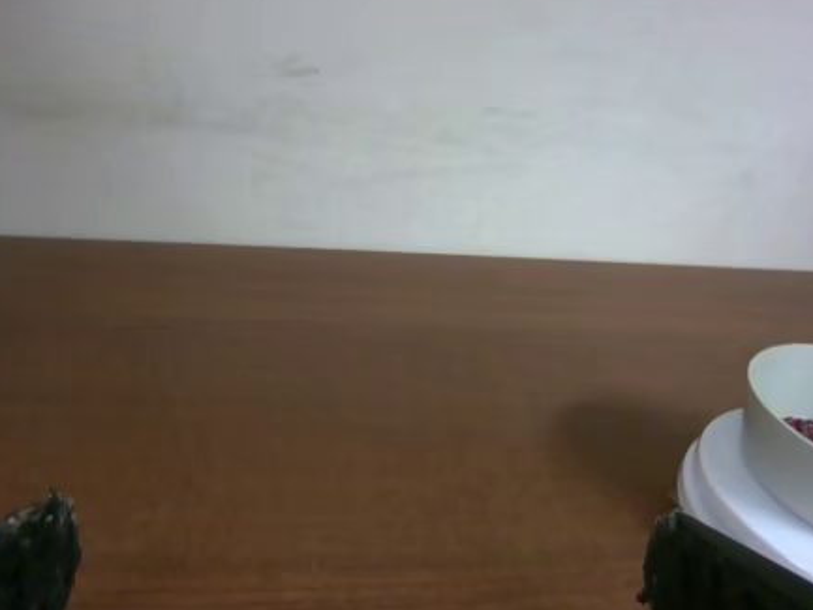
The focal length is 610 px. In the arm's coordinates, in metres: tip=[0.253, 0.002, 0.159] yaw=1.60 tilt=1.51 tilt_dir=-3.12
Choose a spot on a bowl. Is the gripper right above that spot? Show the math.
Bowl: pixel (812, 381)
Where the gripper would land: below the picture
Gap right in the picture ≈ 0.245 m
Gap up in the picture ≈ 0.204 m
Picture right, in the arm's axes = (cos(yaw), sin(yaw)) = (cos(1.60), sin(1.60)) = (-0.029, 1.000)
Picture up, in the arm's axes = (-sin(yaw), cos(yaw)) = (-1.000, -0.029)
Move = gap right × picture right + gap up × picture up = 0.245 × (-0.029, 1.000) + 0.204 × (-1.000, -0.029) = (-0.211, 0.239) m
Goal = tip + move = (0.253, 0.002) + (-0.211, 0.239) = (0.042, 0.241) m
Distance to move = √((-0.211)² + 0.239²) = 0.319 m
Lined up (within 0.02 m)? 0.319 ≥ 0.02, so no
